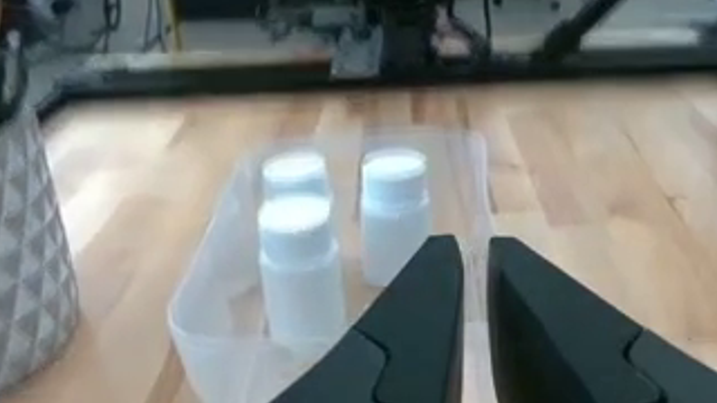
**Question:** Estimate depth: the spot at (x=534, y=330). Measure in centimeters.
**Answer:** Approximately 7.7 centimeters.

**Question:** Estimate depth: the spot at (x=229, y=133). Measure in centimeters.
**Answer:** Approximately 67.6 centimeters.

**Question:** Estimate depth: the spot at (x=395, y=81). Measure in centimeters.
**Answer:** Approximately 74.5 centimeters.

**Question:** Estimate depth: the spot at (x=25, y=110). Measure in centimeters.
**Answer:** Approximately 36.6 centimeters.

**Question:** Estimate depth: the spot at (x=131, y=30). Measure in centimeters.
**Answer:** Approximately 405.1 centimeters.

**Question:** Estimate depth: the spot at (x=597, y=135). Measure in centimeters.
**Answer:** Approximately 61.0 centimeters.

